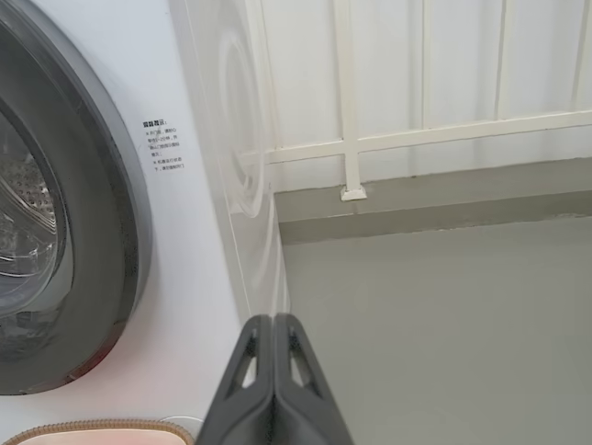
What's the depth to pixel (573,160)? 52.0in
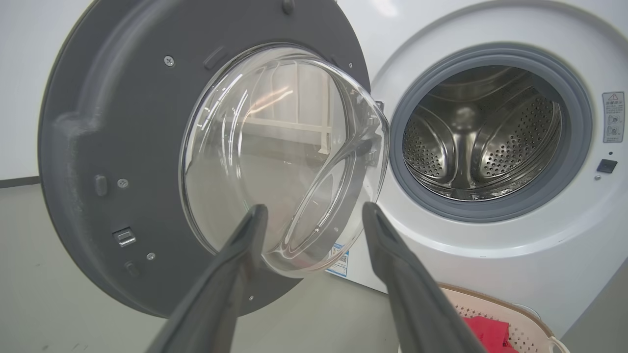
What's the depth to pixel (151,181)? 7.6in
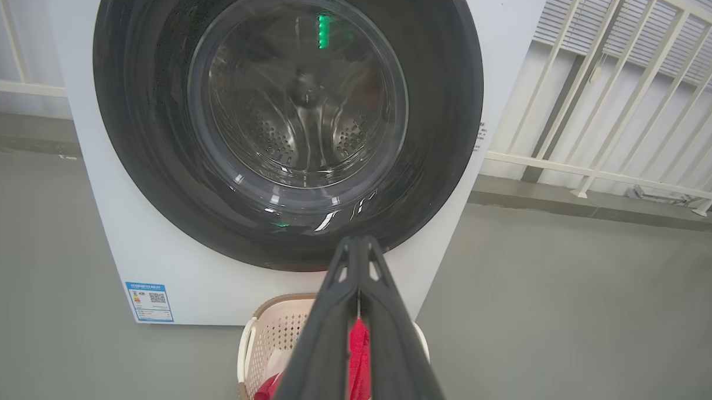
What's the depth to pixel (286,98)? 16.1in
